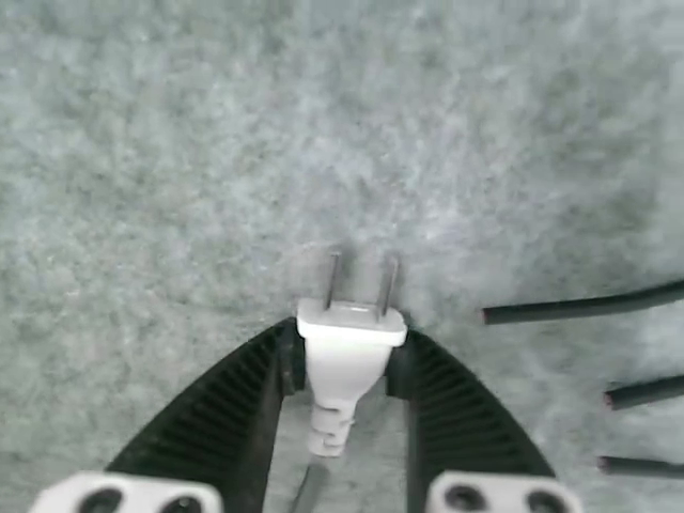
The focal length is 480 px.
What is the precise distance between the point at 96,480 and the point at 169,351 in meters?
0.049

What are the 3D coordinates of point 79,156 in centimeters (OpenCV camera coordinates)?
(-5.5, -2.0, 9.7)

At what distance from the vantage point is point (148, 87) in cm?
9.2

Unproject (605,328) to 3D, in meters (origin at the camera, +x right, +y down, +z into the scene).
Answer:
(0.064, 0.018, 0.123)

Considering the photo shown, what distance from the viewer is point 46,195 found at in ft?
0.329

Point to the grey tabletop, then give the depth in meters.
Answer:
(160, 127), 0.096 meters

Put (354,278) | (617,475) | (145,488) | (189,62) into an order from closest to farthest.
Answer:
(145,488) < (189,62) < (354,278) < (617,475)

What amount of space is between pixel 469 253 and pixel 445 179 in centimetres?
1.9

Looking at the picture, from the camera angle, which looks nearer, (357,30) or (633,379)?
(357,30)

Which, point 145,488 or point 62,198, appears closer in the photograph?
point 145,488

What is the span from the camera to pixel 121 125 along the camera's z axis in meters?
0.095

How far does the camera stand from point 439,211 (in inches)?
4.18

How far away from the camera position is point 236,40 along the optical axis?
90 millimetres

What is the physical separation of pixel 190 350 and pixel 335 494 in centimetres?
6.3

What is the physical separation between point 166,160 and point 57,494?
62 millimetres

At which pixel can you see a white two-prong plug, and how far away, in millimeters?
(348, 322), 107 millimeters

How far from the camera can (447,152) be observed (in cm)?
10.1

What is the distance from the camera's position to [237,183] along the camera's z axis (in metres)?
0.101

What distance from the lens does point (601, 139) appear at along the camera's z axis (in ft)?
0.332
